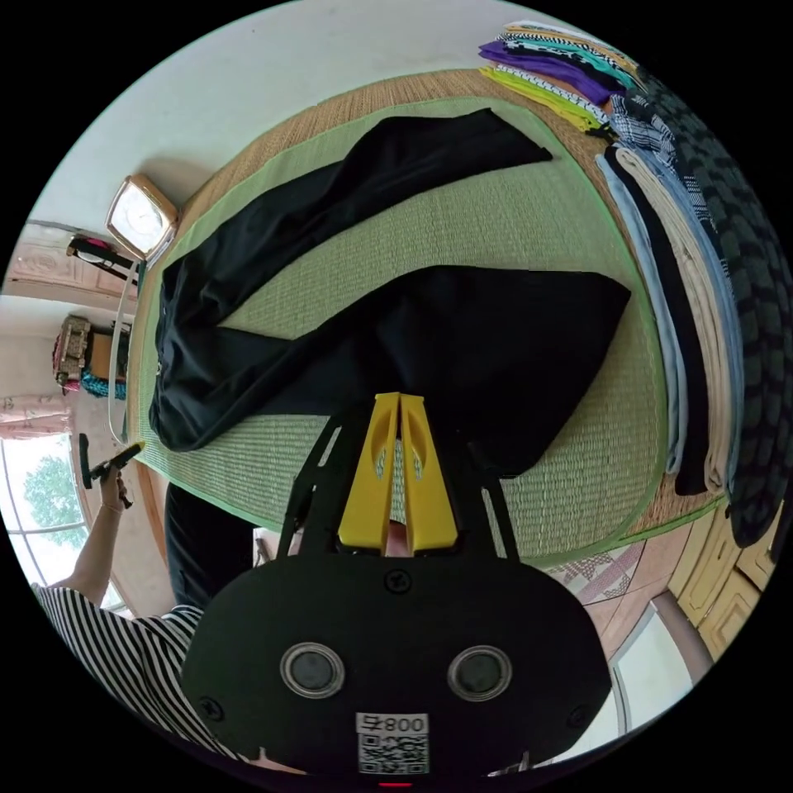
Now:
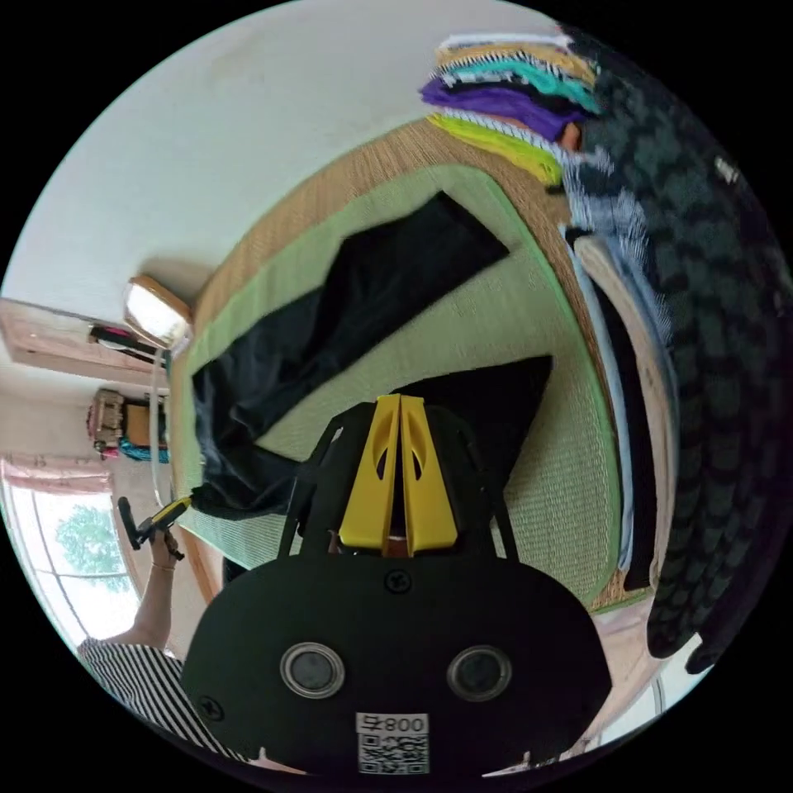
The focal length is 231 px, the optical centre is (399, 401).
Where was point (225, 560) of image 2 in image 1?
[170, 487]
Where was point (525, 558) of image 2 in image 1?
[577, 450]
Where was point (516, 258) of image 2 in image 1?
[559, 165]
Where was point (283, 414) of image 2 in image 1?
[268, 279]
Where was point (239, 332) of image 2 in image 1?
[231, 214]
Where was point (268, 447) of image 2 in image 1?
[240, 323]
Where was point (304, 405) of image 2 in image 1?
[298, 264]
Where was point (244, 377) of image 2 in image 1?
[227, 254]
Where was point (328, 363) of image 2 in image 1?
[341, 216]
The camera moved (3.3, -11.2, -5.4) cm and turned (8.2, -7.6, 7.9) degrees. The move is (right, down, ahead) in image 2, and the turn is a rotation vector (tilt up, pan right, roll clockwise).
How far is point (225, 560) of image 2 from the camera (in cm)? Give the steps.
Match in image 1: (170, 487)
Lens distortion: too large to triangulate
Estimated depth: about 40.8 cm
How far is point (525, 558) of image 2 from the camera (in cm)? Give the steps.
Match in image 1: (577, 450)
Lens distortion: too large to triangulate
Estimated depth: about 16.7 cm
